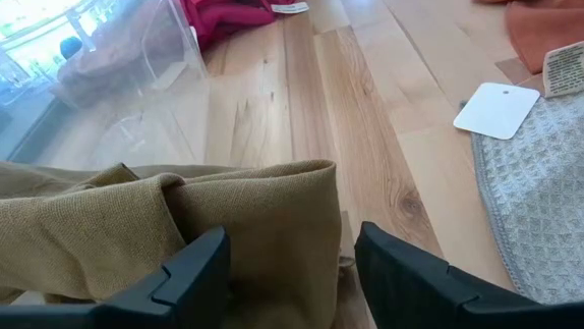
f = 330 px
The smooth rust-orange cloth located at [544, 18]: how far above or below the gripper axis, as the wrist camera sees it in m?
0.088 meters up.
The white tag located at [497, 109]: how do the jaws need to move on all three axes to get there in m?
0.144 meters to the right, 0.028 meters up, 0.122 meters forward.
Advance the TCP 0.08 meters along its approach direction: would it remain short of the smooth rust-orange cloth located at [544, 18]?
Yes.
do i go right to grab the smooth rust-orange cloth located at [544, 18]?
Yes.
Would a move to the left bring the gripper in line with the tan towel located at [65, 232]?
Yes.
